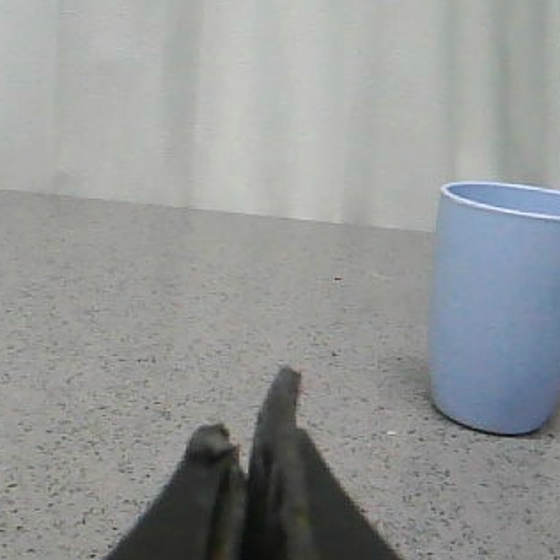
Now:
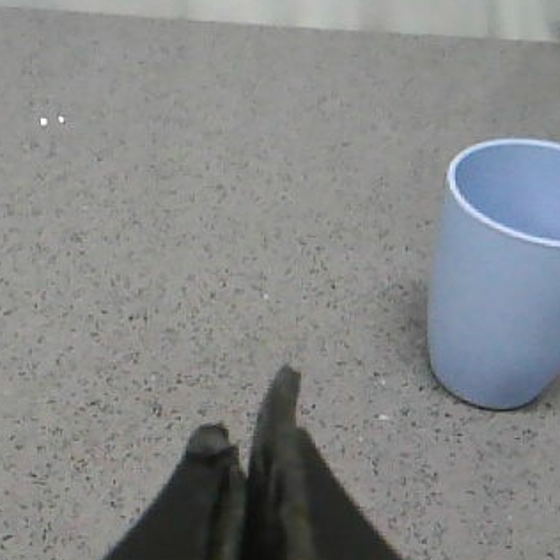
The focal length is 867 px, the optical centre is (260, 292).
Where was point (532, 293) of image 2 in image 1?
[527, 276]
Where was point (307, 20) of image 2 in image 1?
[298, 213]
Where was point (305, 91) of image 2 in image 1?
[299, 249]
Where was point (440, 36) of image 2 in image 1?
[417, 230]
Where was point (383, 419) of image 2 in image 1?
[391, 434]
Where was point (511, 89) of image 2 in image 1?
hidden
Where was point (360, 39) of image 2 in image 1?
[346, 228]
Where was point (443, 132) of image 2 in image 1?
[427, 278]
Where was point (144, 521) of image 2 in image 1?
on the gripper
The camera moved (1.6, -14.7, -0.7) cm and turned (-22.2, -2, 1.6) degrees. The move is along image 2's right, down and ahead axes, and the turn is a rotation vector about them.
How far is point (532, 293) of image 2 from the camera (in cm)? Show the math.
Match in image 1: (527, 276)
Lens distortion: small
Without the rotation = (527, 276) rotated by (22.2, 2, -1.6) degrees = (581, -92)
Shift in y = -92 - 293 = -385 px
Pixels from centre = -92 - 292 = -384 px
Depth = (focal length · move down - pixels from centre · move ahead) / shift = (867 · (-14.7) - (-384) · (-0.7)) / (-385) = (-12744.9 - 268.8) / (-385) = -13013.7 / (-385) = 33.8 cm
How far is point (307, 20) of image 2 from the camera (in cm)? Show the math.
Match in image 1: (298, 213)
Lens distortion: small
Without the rotation = (298, 213) rotated by (22.2, 2, -1.6) degrees = (328, -160)
Shift in y = -160 - 20 = -180 px
Pixels from centre = -160 - 292 = -452 px
Depth = (focal length · move down - pixels from centre · move ahead) / shift = (867 · (-14.7) - (-452) · (-0.7)) / (-180) = (-12744.9 - 316.4) / (-180) = -13061.3 / (-180) = 72.6 cm
